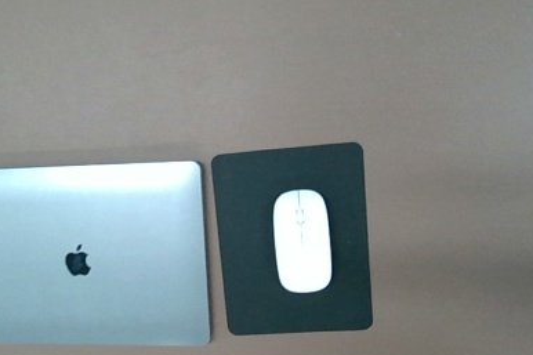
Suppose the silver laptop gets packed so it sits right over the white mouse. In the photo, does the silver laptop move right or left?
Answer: right
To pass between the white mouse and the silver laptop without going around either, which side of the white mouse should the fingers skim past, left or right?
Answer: left
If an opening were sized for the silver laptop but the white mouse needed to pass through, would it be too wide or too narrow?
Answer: too wide
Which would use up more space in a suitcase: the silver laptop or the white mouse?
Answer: the silver laptop
